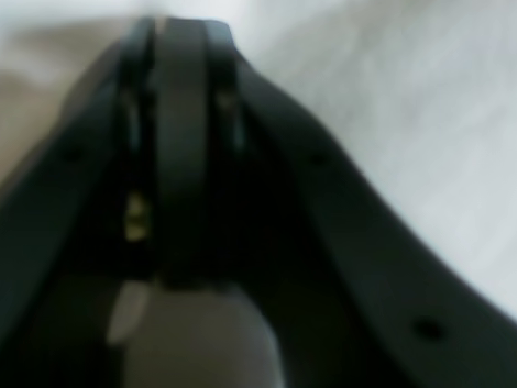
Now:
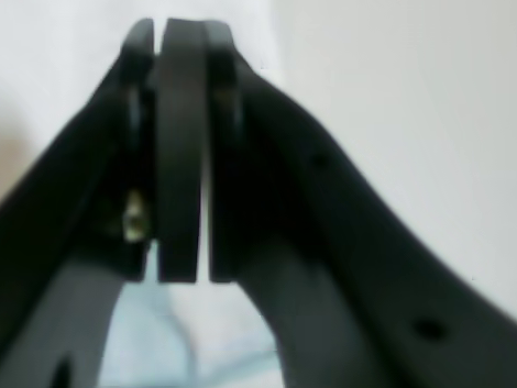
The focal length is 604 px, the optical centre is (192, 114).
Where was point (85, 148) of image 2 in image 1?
on the gripper
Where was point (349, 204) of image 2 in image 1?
on the gripper
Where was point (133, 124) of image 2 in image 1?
on the gripper
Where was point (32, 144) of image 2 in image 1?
out of view
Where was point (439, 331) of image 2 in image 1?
on the gripper
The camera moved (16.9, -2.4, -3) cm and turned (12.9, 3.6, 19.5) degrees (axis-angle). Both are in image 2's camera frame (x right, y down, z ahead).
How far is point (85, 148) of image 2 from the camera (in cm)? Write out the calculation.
In image 1: it moves with the camera, so can't triangulate
Depth by eye ~ 8.4 cm
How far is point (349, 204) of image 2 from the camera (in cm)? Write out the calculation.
In image 1: it moves with the camera, so can't triangulate
Depth by eye ~ 7.3 cm
